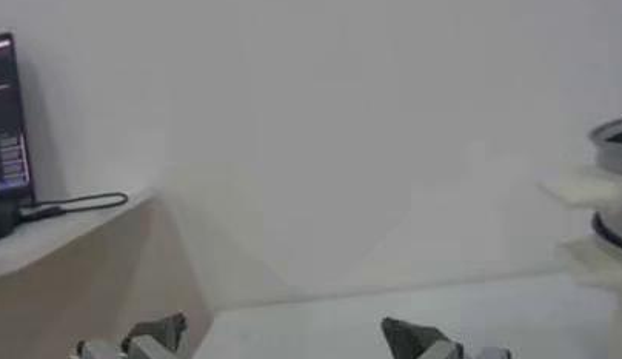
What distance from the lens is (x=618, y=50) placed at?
656 millimetres

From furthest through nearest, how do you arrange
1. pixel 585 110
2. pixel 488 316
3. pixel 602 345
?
pixel 585 110, pixel 488 316, pixel 602 345

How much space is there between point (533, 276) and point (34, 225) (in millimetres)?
629

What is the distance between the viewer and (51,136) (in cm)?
75.5

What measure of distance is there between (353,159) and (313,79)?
0.122m

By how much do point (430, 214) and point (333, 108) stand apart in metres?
0.196

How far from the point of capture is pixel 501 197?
2.279 feet

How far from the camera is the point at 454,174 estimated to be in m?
0.697

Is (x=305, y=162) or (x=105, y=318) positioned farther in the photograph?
(x=105, y=318)

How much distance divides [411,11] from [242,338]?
47.7cm

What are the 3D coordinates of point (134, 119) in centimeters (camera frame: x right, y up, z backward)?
(-26.3, 8.9, -73.7)

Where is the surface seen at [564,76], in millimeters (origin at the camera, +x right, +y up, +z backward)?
(315, 128, -667)

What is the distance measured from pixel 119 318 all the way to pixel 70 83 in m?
0.375

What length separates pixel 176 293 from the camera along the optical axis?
771 mm

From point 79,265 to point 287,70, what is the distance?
45.2 centimetres

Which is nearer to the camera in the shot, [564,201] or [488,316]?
[564,201]

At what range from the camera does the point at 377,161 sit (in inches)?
27.81

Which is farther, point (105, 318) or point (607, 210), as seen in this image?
point (105, 318)

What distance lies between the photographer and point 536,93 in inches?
26.50

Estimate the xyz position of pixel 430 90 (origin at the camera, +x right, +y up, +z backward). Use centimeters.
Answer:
(15.4, 11.6, -68.6)

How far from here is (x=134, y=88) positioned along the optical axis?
2.395ft

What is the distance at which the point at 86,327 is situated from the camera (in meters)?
0.795

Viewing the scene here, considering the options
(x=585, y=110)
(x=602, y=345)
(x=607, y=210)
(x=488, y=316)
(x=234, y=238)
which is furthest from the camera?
(x=234, y=238)
